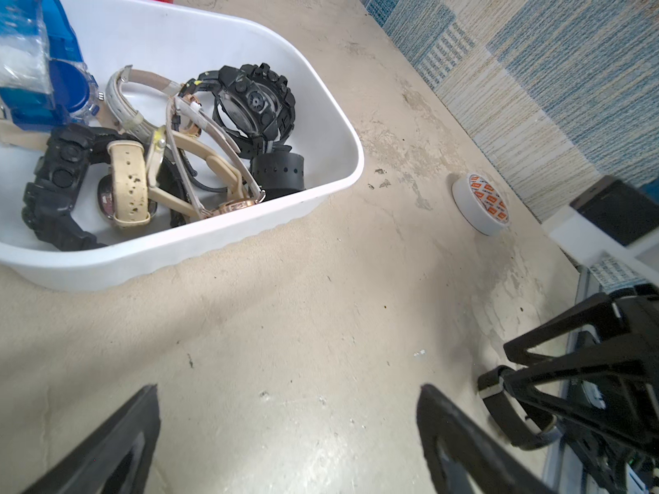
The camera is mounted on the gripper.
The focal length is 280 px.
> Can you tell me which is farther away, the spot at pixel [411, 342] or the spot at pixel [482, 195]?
The spot at pixel [482, 195], by depth.
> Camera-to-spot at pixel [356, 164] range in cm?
Maybe 21.3 cm.
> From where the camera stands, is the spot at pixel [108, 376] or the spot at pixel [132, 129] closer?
The spot at pixel [108, 376] is nearer.
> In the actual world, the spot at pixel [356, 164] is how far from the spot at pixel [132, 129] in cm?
That's roughly 15.5 cm.
